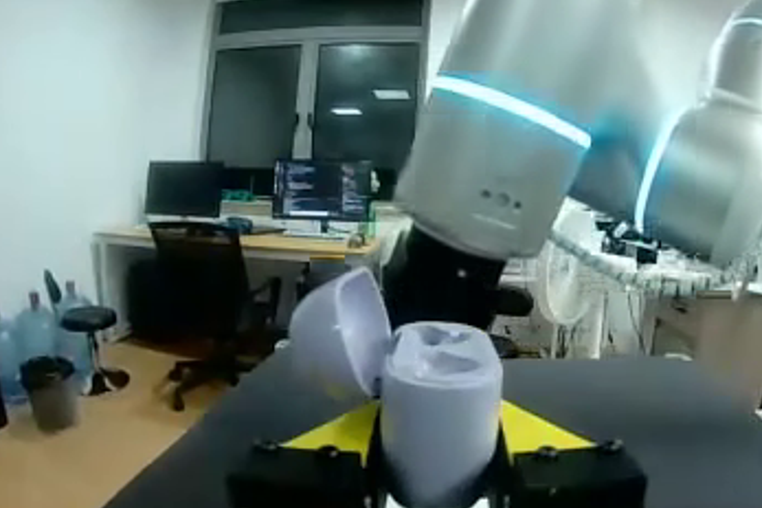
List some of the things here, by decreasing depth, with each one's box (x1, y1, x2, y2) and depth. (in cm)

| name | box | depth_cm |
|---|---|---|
| computer monitor | [145, 161, 224, 218] | 254.4 |
| computer monitor | [272, 161, 371, 222] | 250.9 |
| wooden desk | [92, 224, 380, 339] | 242.2 |
| black office chair | [149, 220, 281, 411] | 178.6 |
| black round stool | [59, 306, 130, 396] | 170.1 |
| white fan | [534, 202, 599, 328] | 126.1 |

